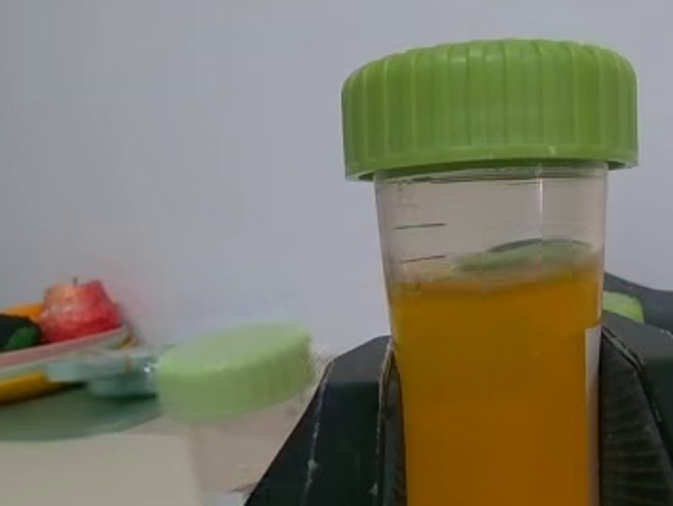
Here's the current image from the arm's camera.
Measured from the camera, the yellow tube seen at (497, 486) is 8cm away.
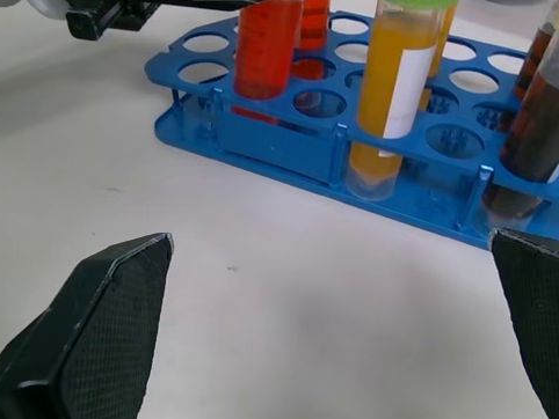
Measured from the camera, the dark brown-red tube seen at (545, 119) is 19cm away.
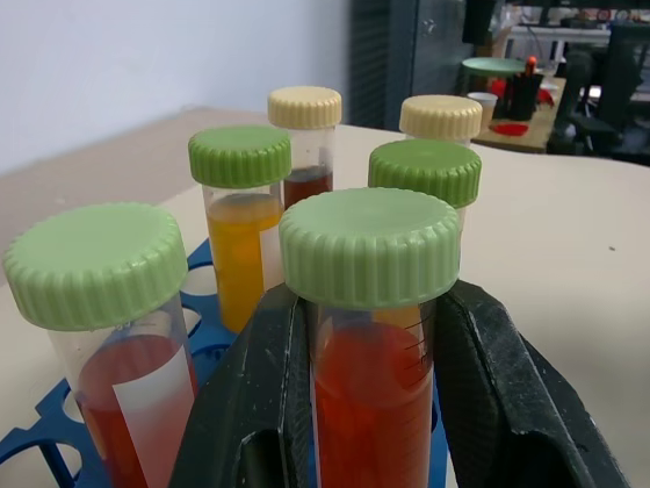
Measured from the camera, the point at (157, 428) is 12cm away.
